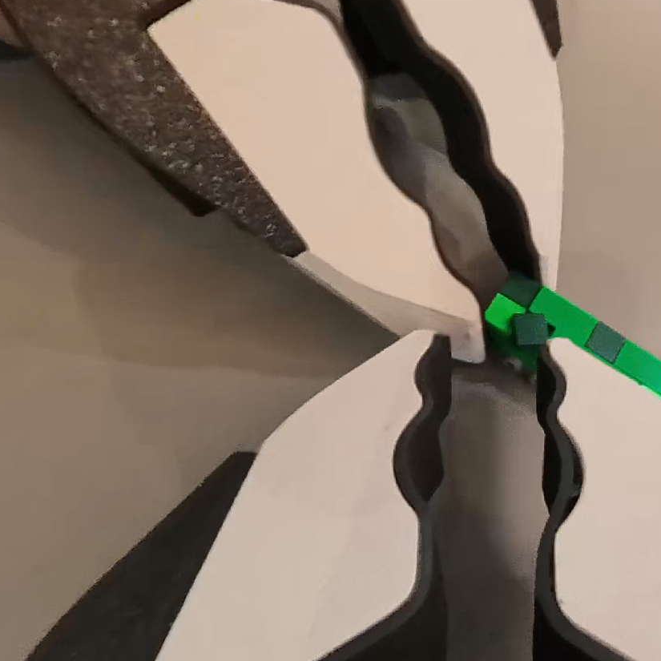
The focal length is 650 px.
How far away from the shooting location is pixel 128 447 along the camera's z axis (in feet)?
0.518

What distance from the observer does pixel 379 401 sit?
4.14 inches

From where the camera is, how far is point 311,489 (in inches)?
3.49

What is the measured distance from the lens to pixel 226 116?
0.380 feet

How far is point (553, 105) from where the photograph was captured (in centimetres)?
13.7
